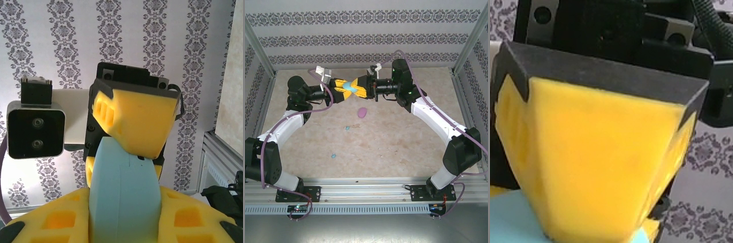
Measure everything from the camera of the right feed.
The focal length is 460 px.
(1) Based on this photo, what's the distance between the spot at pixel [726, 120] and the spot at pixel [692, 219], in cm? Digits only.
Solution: 60.0
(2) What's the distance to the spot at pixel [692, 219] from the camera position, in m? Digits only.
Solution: 0.825
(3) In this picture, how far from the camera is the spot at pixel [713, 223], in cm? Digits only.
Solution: 83.0
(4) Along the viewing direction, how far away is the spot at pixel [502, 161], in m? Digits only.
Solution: 0.160
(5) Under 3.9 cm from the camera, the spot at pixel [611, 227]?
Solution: No
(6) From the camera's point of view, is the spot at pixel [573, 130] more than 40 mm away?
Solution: Yes
